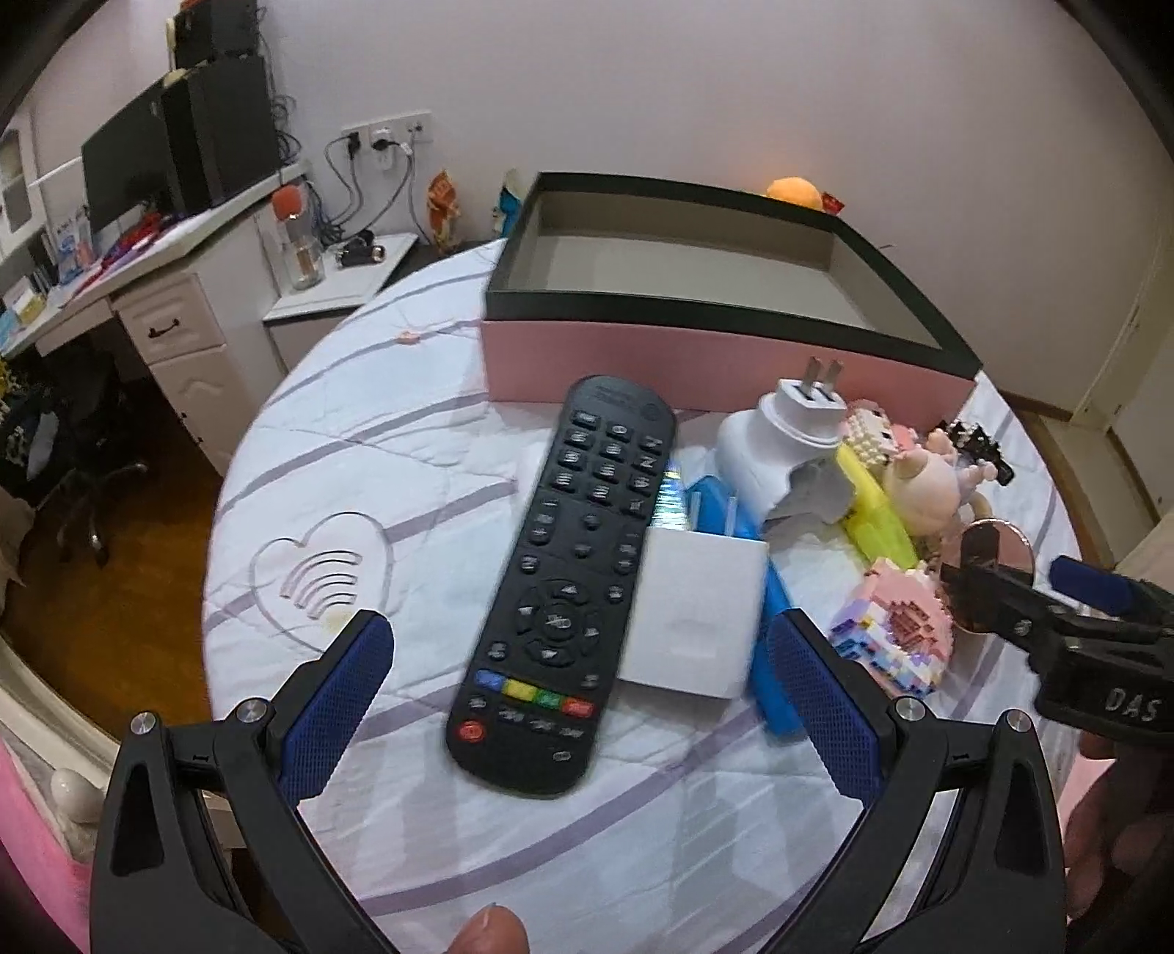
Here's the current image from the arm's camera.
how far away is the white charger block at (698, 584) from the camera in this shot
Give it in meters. ~0.130 m
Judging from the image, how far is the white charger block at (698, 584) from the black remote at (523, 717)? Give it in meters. ~0.065 m
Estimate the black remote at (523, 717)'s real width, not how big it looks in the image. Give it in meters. ~0.040 m
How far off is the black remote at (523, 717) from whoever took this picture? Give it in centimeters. ~11.6 cm
